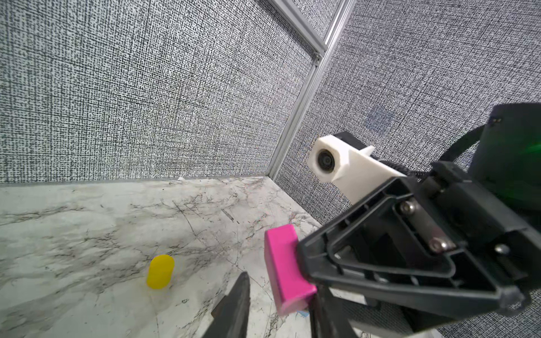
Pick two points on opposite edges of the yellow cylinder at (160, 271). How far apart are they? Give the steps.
Real span ≈ 3.0 cm
Opposite edges: (149, 268), (171, 275)
Span in the image = √((171 - 149)² + (275 - 268)²) = 23 px
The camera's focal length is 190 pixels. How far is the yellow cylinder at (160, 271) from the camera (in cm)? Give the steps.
Distance = focal length · real span / span in the image = 190 · 3.0 / 23 = 24.8 cm
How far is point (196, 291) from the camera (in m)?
0.282
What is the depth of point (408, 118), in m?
0.528
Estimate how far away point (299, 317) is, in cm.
31.9
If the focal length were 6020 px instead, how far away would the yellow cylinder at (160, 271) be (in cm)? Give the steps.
Distance = focal length · real span / span in the image = 6020 · 3.0 / 23 = 785.2 cm
